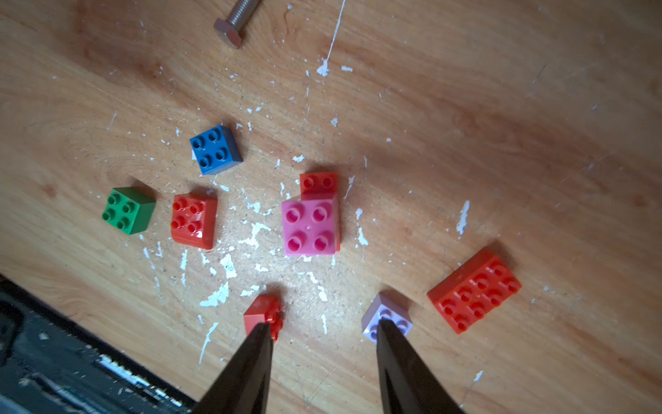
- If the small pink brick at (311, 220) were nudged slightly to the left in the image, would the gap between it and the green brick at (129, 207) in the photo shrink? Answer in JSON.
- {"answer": "yes"}
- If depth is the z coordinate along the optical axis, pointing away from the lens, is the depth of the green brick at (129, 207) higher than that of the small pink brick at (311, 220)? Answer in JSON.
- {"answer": "yes"}
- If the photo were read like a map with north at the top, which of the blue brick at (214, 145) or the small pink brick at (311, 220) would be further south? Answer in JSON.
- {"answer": "the small pink brick"}
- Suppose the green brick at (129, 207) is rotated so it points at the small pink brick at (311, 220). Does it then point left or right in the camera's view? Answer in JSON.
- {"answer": "right"}
